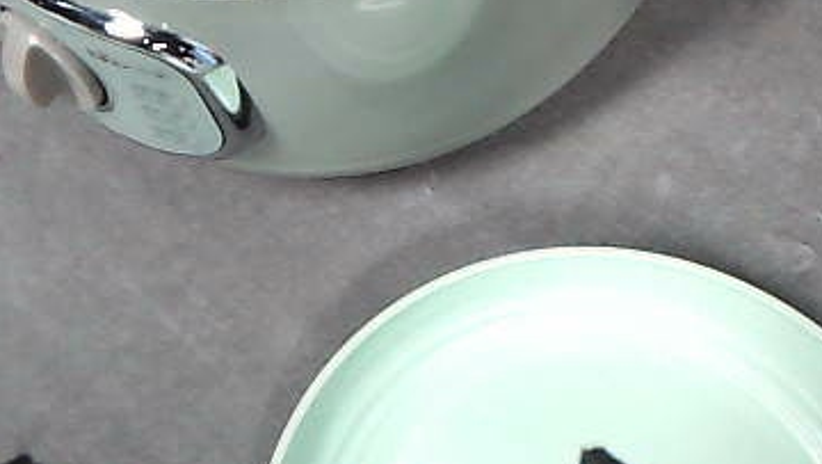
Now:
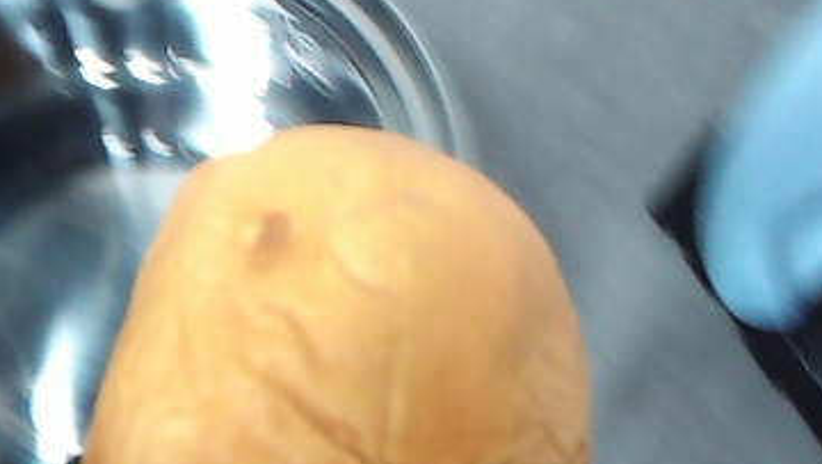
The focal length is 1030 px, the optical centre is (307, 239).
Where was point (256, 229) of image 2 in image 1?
moved
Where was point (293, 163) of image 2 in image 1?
moved
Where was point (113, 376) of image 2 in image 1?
moved
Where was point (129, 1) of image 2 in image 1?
out of view
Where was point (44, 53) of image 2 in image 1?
out of view
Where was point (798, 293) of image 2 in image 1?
out of view
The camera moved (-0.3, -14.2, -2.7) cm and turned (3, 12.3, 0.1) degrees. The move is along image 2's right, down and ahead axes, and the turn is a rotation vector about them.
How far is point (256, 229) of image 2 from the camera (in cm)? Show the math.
Same point in image 1: it moved, so can't triangulate
Estimated depth ≈ 9.8 cm
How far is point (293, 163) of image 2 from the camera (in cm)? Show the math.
Same point in image 1: it moved, so can't triangulate
Estimated depth ≈ 10.4 cm
